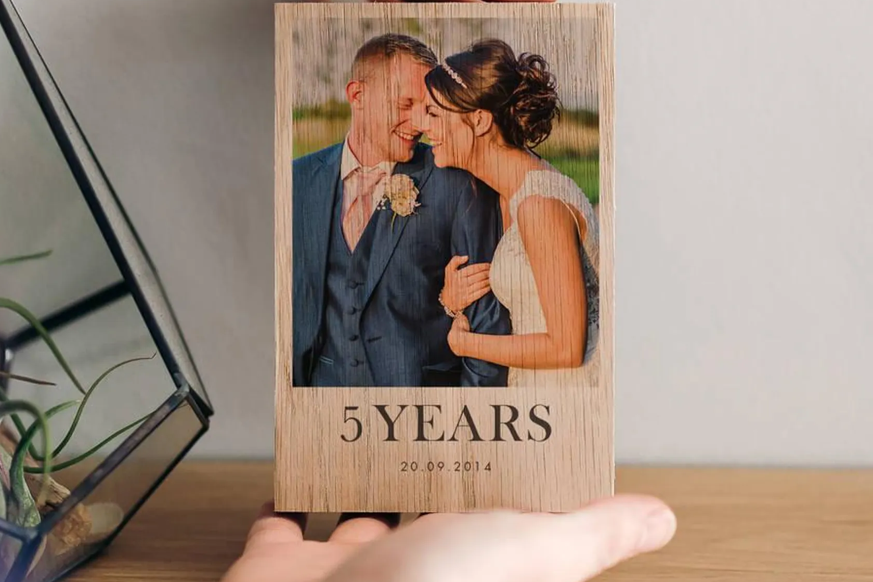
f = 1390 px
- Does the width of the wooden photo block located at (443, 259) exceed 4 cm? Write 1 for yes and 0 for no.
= 1
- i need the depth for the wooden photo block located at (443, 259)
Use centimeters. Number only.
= 41
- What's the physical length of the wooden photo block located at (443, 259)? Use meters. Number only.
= 0.15
